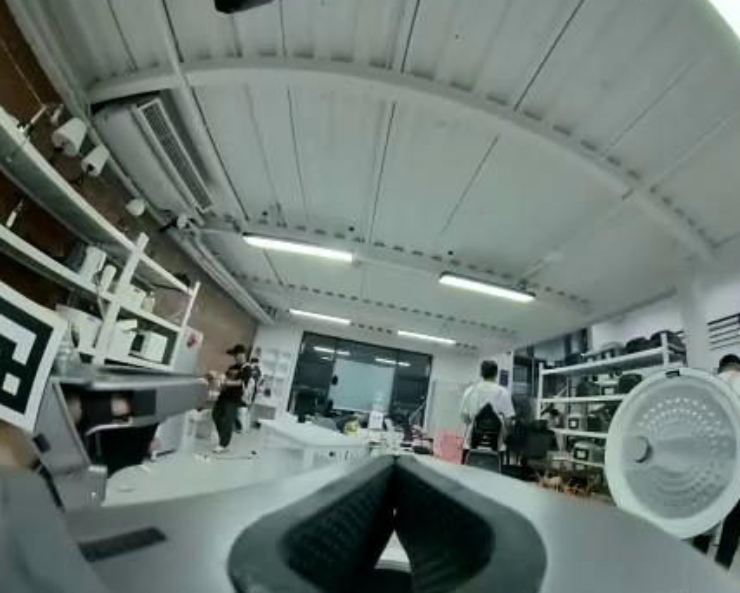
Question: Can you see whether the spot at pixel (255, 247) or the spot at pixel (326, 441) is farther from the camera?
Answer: The spot at pixel (255, 247), by depth.

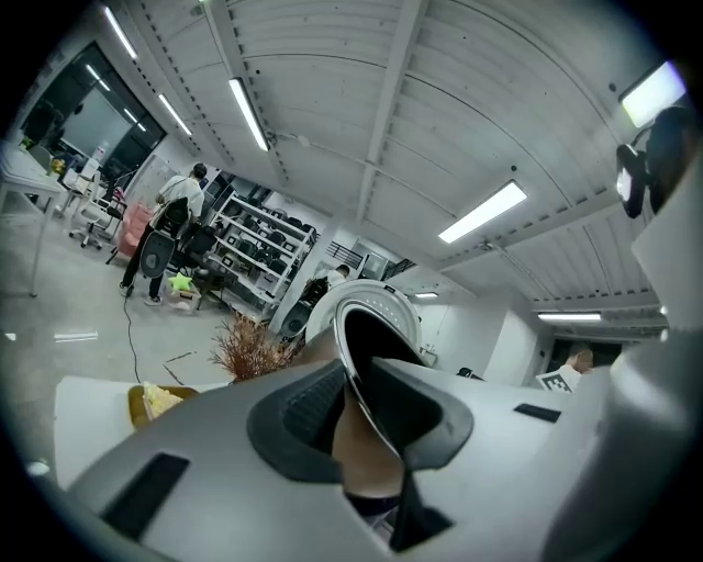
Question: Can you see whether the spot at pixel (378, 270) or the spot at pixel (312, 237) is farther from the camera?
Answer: The spot at pixel (378, 270), by depth.

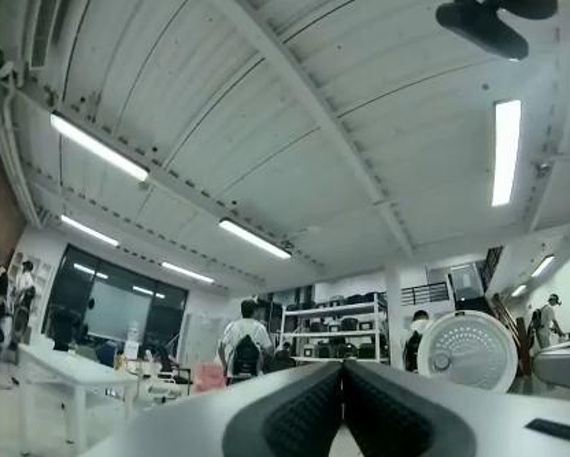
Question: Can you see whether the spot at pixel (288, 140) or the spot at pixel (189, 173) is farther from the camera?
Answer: The spot at pixel (189, 173), by depth.

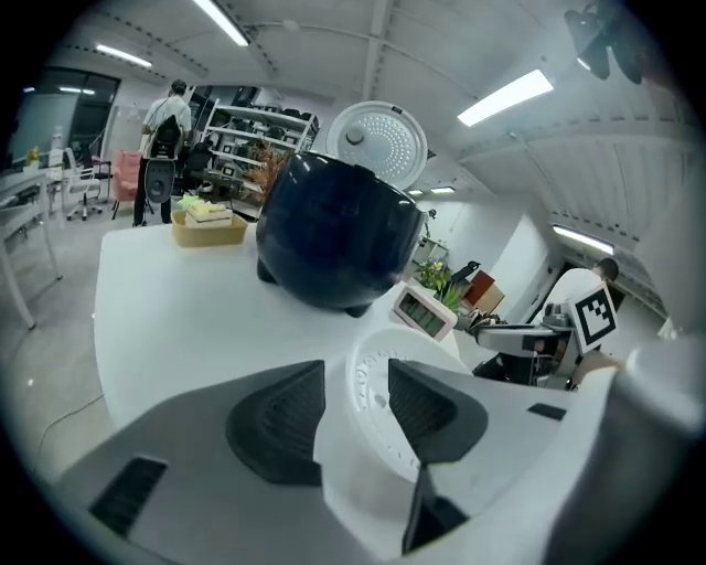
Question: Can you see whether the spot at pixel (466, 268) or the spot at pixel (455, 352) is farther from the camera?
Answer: The spot at pixel (466, 268), by depth.

